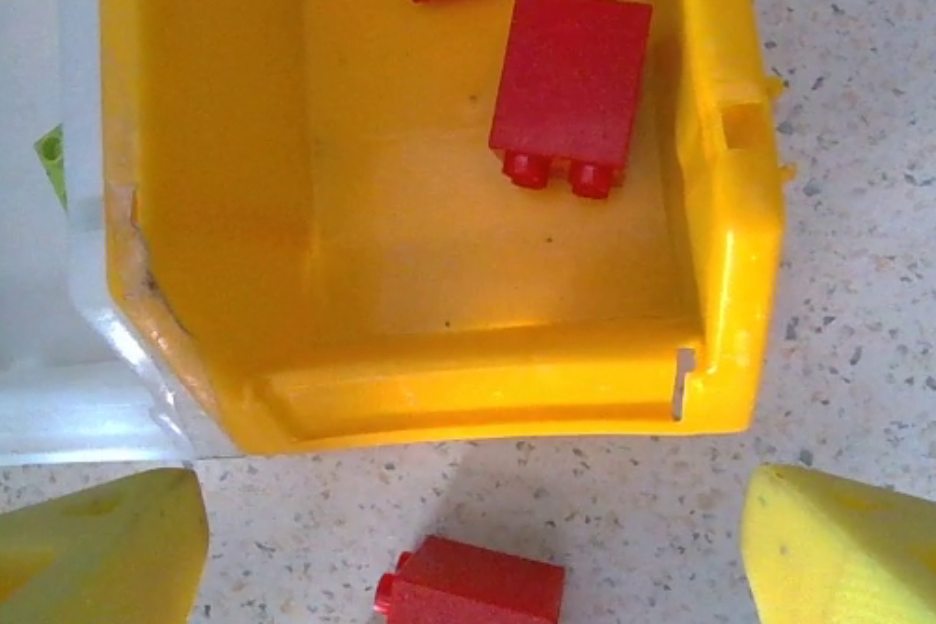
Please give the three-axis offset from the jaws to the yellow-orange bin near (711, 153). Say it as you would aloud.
Two inches to the right, then one inch up, then two inches forward.
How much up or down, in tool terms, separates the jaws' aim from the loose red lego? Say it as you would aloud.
Three inches down.
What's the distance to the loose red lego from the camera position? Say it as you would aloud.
Seven inches.
